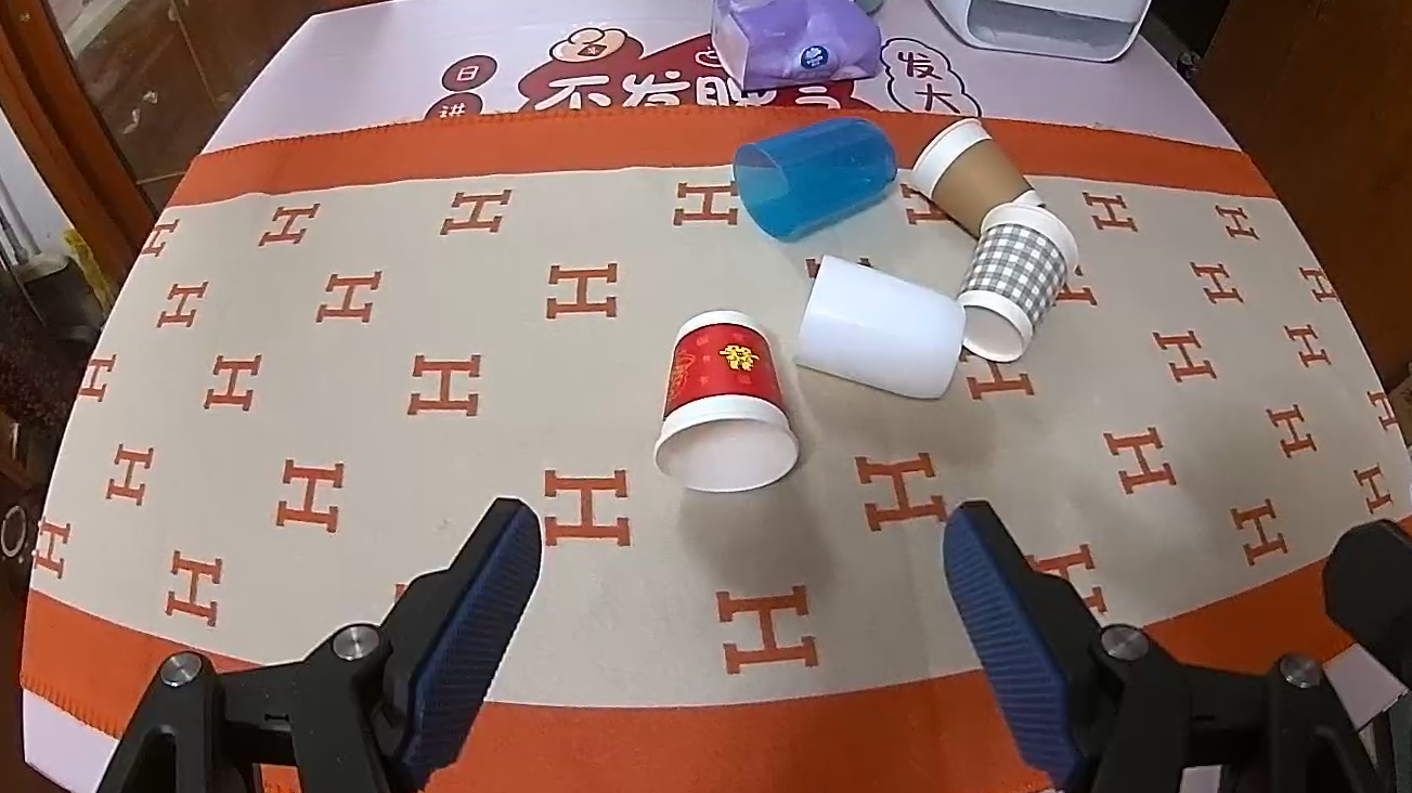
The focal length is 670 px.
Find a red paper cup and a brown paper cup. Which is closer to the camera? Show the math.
Red paper cup: pixel (735, 413), depth ≈ 31.7 cm
Brown paper cup: pixel (963, 169), depth ≈ 45.8 cm
Depths: 31.7 < 45.8
Closer: red paper cup
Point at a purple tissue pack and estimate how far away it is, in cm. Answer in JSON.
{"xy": [806, 37], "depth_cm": 56.4}
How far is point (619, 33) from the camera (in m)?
0.642
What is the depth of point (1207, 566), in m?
0.341
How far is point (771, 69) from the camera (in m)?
0.567
